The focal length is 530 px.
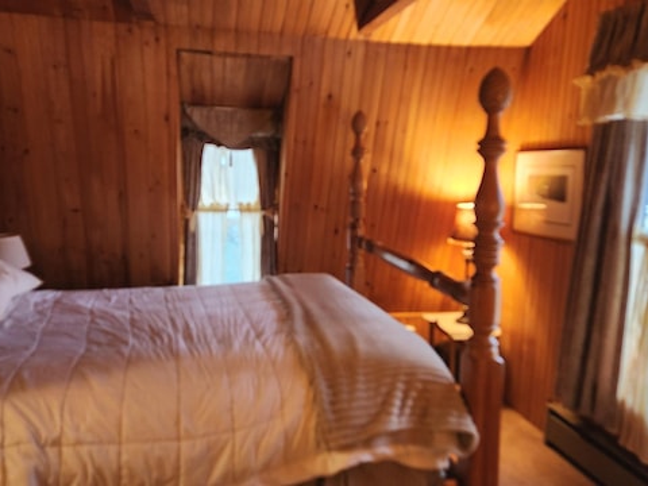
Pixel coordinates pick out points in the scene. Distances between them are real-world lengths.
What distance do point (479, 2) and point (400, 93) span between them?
0.70 metres

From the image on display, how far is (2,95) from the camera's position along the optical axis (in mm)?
2971

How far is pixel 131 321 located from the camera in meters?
2.02

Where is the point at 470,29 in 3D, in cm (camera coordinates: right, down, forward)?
(85, -124, 306)

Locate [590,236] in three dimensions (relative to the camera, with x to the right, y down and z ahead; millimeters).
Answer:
(1304, -30, 2578)

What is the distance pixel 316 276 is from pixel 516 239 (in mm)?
1473

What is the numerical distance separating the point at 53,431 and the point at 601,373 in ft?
7.81

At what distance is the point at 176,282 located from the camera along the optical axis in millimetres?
3656

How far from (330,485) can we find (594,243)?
180 cm

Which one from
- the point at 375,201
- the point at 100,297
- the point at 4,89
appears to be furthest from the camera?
the point at 375,201

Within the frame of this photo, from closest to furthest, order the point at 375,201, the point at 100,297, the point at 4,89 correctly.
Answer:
the point at 100,297 < the point at 4,89 < the point at 375,201

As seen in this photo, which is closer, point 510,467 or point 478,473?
point 478,473

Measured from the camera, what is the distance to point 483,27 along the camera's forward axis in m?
3.05

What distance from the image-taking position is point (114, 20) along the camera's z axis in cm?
286

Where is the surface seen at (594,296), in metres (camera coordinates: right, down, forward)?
(1.33, 0.26, 2.58)

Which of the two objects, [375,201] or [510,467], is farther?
[375,201]

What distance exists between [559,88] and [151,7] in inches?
89.2

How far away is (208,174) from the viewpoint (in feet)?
12.7

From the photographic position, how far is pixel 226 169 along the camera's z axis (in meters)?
3.90

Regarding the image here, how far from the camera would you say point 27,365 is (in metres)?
1.55

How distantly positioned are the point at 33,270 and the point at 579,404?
3354 millimetres

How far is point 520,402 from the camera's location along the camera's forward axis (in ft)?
11.0

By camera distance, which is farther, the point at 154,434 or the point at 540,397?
the point at 540,397
